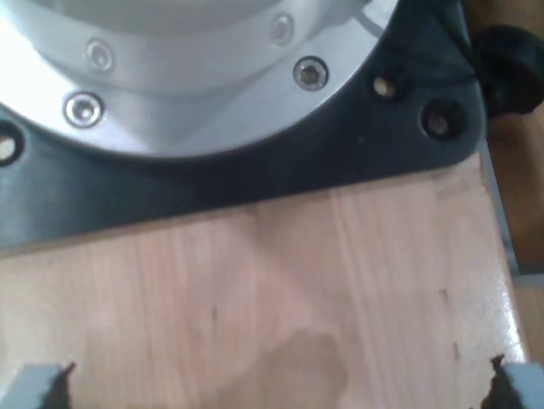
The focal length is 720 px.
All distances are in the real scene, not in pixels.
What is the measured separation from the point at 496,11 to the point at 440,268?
38.37 inches

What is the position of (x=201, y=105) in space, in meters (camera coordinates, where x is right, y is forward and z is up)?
(-0.014, 0.142, 0.020)

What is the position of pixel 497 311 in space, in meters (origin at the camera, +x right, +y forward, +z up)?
(0.059, 0.189, -0.028)

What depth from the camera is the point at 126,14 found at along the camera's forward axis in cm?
9.5

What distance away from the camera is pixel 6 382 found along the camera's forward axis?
178 mm

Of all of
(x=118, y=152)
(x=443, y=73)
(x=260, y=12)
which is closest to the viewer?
(x=260, y=12)

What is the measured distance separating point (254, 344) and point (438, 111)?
0.08 metres

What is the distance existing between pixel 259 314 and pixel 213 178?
1.60 inches

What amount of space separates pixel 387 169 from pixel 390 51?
0.101 ft

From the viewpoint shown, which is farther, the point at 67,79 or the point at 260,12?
the point at 67,79

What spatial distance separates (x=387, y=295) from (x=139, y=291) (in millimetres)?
64

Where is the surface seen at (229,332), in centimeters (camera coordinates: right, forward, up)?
(-1.1, 18.3, -3.2)

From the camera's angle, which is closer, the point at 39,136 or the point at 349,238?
the point at 39,136

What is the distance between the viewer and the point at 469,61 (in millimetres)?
186

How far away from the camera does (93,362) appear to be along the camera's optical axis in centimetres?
18.0

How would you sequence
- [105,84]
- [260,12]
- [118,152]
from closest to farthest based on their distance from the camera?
1. [260,12]
2. [105,84]
3. [118,152]

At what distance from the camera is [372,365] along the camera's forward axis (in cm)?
18.5

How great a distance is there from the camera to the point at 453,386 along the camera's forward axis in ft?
0.61

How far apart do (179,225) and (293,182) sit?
3.5cm

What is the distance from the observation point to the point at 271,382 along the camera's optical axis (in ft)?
0.60

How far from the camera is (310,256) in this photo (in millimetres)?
187

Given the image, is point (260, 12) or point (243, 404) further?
point (243, 404)

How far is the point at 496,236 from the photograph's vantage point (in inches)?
7.52
